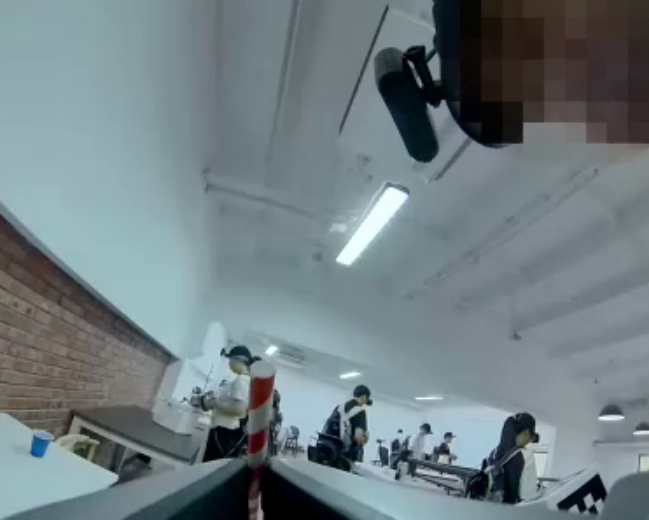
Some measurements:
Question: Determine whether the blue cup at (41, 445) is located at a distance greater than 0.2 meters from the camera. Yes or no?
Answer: yes

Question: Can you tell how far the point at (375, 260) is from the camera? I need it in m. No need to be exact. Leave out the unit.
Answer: 3.8

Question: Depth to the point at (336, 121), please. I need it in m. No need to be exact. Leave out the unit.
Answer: 2.2

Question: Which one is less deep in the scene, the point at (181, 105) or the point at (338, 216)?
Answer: point at (181, 105)

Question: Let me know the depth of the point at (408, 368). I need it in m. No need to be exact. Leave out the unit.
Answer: 4.0

